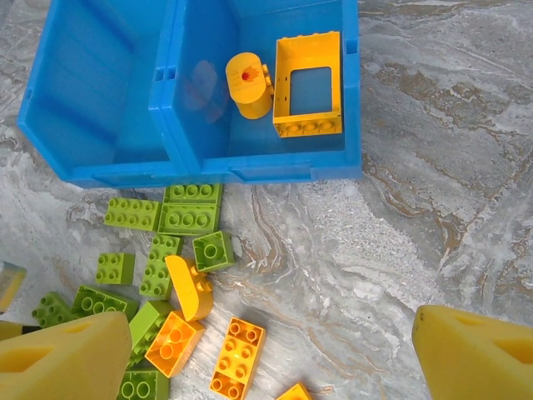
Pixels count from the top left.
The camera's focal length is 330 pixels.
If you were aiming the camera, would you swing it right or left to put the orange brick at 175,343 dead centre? Left
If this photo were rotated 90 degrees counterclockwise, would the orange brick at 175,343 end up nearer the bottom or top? Bottom
